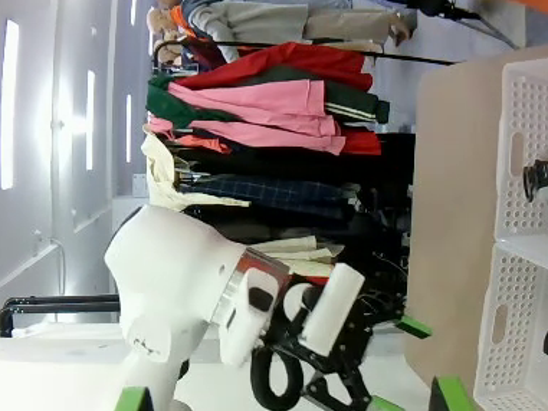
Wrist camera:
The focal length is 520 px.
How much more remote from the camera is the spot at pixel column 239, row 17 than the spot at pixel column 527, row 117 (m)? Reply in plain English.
By about 2.69 metres.
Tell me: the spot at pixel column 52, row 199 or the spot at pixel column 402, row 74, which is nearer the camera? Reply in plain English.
The spot at pixel column 402, row 74 is closer to the camera.
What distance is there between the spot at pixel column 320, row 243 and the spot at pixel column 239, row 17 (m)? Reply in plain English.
My estimate is 1.83 metres.
